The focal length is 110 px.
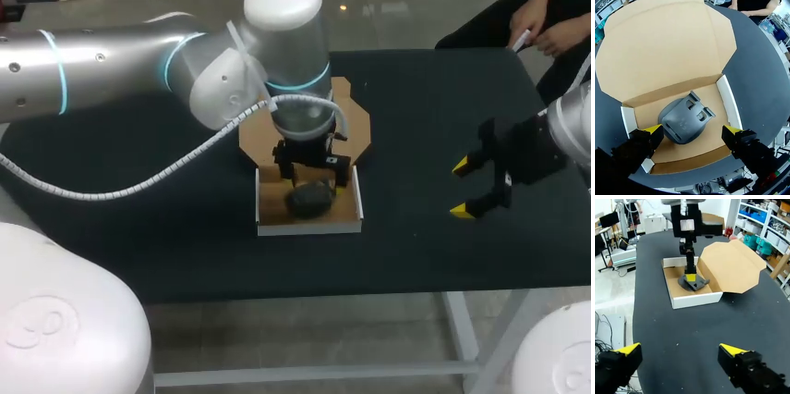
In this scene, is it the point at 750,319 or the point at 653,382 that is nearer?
the point at 653,382

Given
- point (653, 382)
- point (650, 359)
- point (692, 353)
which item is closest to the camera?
point (653, 382)

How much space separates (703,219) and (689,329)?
4.728 ft

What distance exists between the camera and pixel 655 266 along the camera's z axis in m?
0.418

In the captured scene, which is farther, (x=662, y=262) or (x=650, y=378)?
(x=662, y=262)

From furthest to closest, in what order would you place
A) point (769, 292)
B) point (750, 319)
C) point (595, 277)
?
point (595, 277) > point (769, 292) > point (750, 319)

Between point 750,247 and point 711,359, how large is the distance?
115.66 inches

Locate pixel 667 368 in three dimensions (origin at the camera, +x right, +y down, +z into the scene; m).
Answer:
(-0.050, 0.152, 0.194)

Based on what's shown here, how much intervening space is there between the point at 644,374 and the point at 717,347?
18.2 cm

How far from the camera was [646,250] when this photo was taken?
509 mm

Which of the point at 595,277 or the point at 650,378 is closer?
the point at 650,378

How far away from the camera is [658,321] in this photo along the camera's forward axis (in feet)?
0.868

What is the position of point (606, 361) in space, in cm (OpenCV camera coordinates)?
(-5.9, 4.6, 4.9)

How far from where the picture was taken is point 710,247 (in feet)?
1.387

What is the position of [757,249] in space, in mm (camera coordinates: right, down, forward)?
(1616, -1147, 2176)

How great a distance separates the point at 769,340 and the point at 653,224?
304.7 cm

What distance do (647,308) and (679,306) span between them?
0.090 m

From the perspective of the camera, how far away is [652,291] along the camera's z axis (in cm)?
32.7

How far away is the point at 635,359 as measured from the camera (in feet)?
0.263

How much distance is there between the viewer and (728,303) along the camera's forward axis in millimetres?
339

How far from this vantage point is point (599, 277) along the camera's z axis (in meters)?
1.385

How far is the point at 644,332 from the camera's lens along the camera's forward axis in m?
0.238

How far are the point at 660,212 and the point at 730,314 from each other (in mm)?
3255
